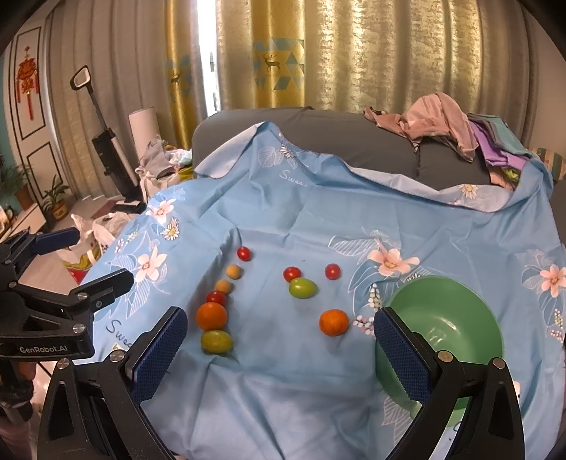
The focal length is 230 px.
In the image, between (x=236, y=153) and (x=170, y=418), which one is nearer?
(x=170, y=418)

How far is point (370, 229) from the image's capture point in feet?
1.60

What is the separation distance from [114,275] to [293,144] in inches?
22.03

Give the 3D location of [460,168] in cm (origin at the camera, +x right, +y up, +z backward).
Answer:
(54.4, 20.0, -51.7)

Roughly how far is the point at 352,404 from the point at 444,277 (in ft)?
0.76

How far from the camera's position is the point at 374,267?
36.0 cm

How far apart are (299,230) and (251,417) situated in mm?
342

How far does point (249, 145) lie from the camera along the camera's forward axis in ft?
2.20

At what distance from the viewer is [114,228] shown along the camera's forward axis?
2.145 feet

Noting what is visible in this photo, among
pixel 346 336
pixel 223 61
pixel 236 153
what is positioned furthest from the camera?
pixel 223 61

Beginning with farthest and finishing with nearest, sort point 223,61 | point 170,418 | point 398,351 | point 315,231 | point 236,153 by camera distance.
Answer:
point 223,61 → point 236,153 → point 315,231 → point 170,418 → point 398,351

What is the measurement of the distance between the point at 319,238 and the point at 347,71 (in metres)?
0.89

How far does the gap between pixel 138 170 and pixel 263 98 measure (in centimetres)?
68.6

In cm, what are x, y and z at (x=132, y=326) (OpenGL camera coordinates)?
(-25.5, -15.9, -29.3)

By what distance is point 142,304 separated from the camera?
1.089 ft

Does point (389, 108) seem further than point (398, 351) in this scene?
Yes

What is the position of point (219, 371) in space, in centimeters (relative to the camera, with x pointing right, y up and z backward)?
(-7.7, -17.2, -22.8)

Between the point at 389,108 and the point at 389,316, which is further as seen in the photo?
the point at 389,108

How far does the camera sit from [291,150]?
609 millimetres

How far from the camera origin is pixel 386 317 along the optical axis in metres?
0.09

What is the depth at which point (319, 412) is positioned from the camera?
20.1 centimetres

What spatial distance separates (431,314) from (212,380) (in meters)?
0.34

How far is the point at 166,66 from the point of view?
902 millimetres
